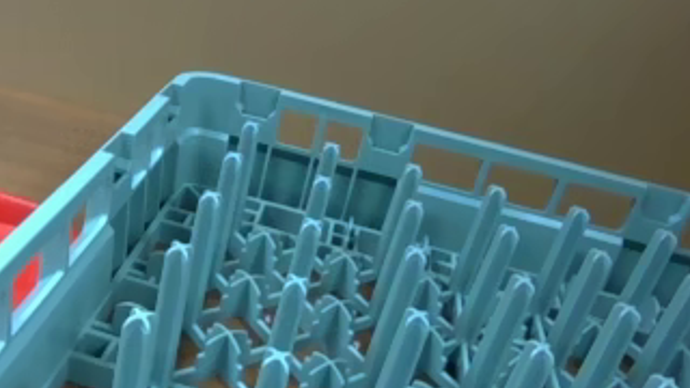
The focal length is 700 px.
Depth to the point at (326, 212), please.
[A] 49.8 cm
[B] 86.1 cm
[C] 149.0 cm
A

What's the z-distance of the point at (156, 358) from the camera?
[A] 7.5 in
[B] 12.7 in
B

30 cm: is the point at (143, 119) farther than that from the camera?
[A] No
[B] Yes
B

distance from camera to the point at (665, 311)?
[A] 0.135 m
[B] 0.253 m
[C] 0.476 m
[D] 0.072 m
C

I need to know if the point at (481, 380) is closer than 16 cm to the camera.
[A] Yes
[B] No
B

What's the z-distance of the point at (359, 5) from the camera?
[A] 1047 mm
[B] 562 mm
B

